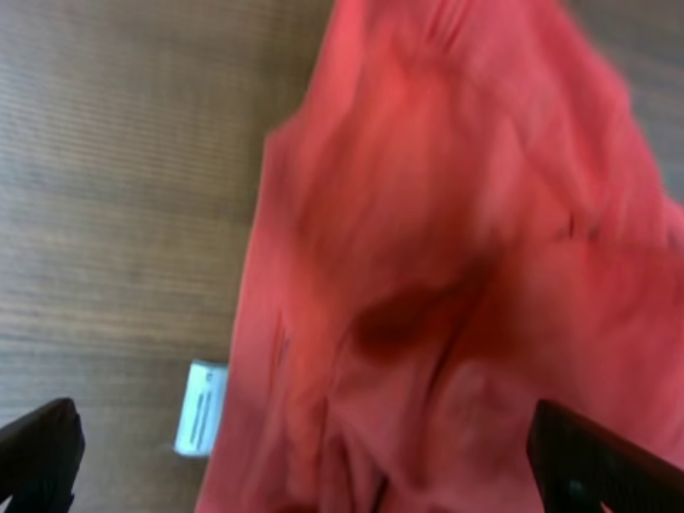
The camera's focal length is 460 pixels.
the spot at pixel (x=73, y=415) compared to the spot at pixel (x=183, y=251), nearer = the spot at pixel (x=73, y=415)
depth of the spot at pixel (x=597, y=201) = 202 millimeters
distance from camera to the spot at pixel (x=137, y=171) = 146 millimeters
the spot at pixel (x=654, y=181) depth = 209 millimeters
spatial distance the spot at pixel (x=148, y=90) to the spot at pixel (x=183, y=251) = 53 millimeters
